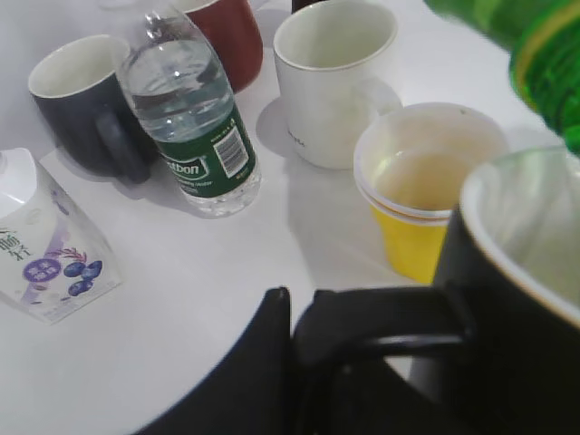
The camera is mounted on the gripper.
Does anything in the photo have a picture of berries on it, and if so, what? Yes, a white carton at the left
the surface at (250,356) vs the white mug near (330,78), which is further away The white mug near (330,78).
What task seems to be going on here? Probably handling or sorting cups and drink containers
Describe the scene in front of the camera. Several mugs and cups stand on a white surface, along with a clear plastic bottle with a green label and a white carton with purple and blue printing. A yellow cup with a pale rim is on the right, next to a larger dark cup with a pale inside that is close to the camera. Part of a shiny green object shows at the top right, and a dark, blurry shape covers the bottom edge.
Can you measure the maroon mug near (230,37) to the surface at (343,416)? ~371 millimeters.
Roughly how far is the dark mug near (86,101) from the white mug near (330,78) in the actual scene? ~171 millimeters.
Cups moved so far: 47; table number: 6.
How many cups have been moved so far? So far, 47 cups have been moved.
